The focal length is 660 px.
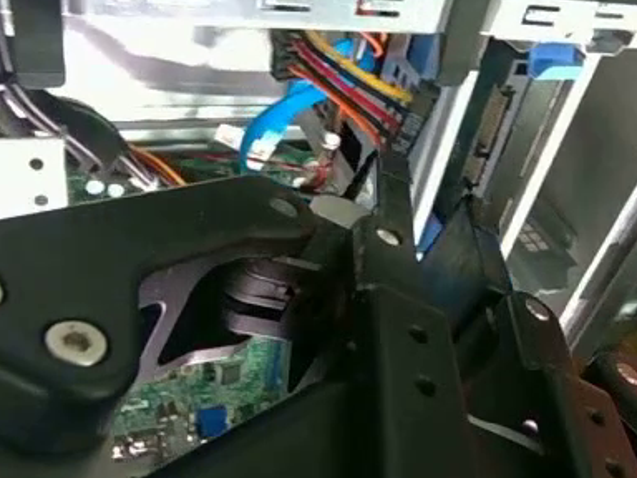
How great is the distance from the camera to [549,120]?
0.714ft

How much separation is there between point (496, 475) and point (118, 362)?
49mm

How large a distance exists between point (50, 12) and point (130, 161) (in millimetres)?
142

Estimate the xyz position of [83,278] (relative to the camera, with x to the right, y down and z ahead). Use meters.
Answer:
(-0.028, 0.005, 0.083)

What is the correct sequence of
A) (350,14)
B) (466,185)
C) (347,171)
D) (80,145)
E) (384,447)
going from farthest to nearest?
(347,171), (466,185), (80,145), (350,14), (384,447)

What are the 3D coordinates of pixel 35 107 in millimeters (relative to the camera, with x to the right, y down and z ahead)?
(-74, -35, 179)

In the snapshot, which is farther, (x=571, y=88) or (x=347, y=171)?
(x=347, y=171)

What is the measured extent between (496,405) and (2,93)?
13.9 centimetres

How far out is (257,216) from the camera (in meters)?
0.11

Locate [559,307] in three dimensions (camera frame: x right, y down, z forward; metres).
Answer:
(0.106, 0.030, 0.280)

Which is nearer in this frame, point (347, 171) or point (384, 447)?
point (384, 447)

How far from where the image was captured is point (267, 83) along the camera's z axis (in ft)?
1.15

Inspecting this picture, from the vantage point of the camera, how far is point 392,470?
0.225ft

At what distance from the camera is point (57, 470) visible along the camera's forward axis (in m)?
0.07

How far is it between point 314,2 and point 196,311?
74mm

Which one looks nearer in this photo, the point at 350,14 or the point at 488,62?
the point at 350,14

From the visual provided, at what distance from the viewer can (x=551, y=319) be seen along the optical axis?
0.12 m

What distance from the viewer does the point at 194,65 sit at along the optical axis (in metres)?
0.33

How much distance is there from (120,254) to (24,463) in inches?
1.13

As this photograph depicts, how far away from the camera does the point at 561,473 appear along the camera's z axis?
8.4cm

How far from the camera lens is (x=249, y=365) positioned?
479 millimetres

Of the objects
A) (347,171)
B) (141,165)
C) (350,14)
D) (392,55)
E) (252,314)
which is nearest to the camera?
(252,314)

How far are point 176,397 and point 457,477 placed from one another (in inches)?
16.75
